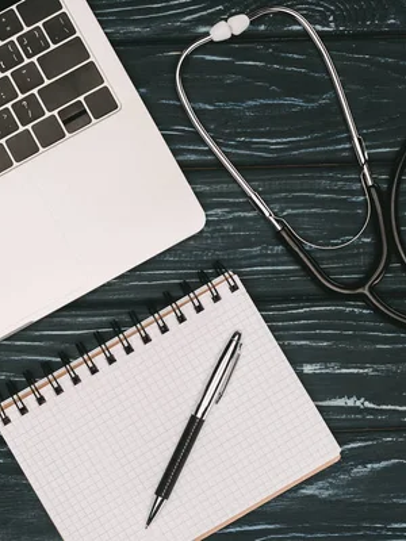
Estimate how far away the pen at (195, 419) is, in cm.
69.4
